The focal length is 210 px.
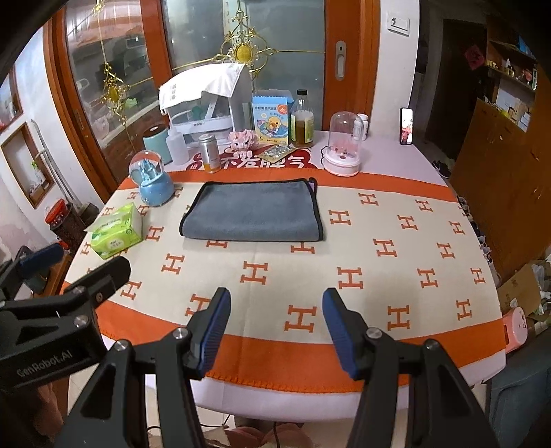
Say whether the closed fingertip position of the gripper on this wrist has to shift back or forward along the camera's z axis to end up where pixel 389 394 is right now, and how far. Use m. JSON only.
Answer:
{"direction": "back", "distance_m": 0.082}

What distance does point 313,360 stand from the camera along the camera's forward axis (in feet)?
0.899

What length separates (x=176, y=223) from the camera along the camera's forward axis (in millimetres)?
464

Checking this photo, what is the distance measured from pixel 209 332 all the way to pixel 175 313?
0.300m

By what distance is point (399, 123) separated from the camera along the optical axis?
0.667 meters

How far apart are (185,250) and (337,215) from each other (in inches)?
13.29

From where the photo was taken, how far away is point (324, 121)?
2.443 ft

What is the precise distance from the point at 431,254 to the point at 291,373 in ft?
1.223

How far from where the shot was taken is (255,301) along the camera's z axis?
34.1 cm

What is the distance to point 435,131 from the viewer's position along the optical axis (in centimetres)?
219.0

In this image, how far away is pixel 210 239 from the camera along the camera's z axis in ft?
1.387

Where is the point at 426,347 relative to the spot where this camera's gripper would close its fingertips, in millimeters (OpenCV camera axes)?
(64, 11, -65)

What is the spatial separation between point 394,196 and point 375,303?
0.310m

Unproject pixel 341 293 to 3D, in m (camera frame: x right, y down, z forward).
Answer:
(0.112, 0.096, 0.341)

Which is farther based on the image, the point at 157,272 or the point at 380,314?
the point at 157,272

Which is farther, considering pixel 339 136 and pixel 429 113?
pixel 429 113

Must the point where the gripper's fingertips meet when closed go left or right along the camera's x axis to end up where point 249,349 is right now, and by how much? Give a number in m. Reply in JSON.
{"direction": "left", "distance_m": 0.043}

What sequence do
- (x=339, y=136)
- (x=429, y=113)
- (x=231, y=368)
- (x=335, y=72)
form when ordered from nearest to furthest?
(x=231, y=368), (x=339, y=136), (x=335, y=72), (x=429, y=113)

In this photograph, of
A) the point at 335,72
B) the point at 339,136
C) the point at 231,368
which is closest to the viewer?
the point at 231,368

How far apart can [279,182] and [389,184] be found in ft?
1.014

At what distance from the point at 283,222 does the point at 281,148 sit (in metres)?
0.344

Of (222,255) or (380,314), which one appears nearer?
(380,314)

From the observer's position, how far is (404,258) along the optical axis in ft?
1.226

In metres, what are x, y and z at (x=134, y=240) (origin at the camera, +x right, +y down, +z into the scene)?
(-0.335, 0.008, 0.416)

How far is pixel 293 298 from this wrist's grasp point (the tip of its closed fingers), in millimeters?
223

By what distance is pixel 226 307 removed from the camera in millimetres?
111

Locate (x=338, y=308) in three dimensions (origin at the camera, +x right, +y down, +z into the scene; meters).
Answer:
(0.032, 0.037, 0.102)
